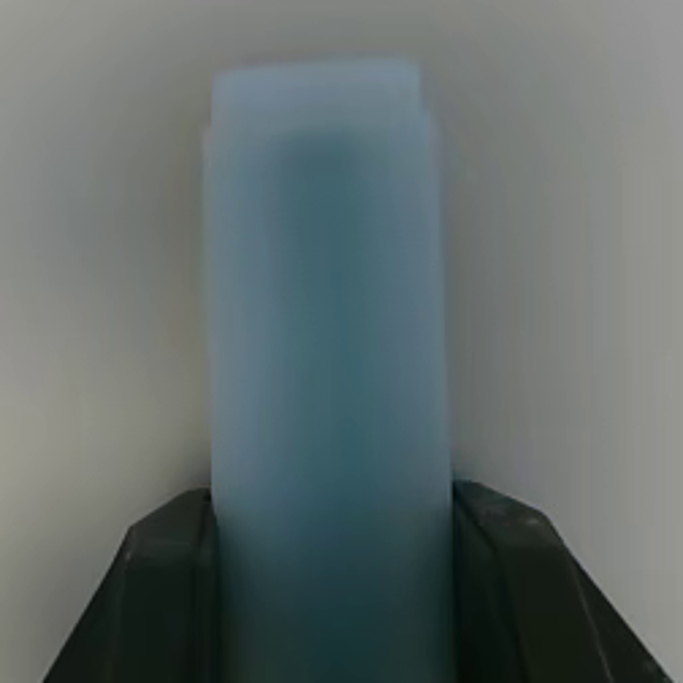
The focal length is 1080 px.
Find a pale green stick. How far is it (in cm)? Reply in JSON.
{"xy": [323, 375], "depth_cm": 11.0}
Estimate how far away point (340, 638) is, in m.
0.110
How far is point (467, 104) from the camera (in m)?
0.127
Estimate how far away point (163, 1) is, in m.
0.130
